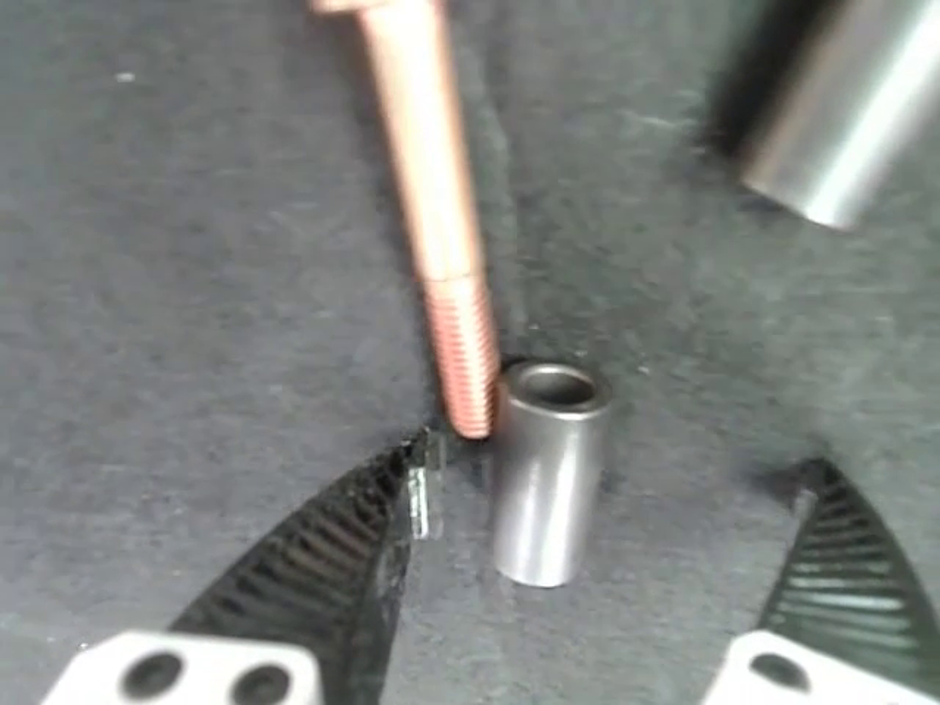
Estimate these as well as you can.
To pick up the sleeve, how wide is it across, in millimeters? 19
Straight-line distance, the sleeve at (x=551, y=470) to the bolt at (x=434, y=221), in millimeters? 47
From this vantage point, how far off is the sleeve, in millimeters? 116
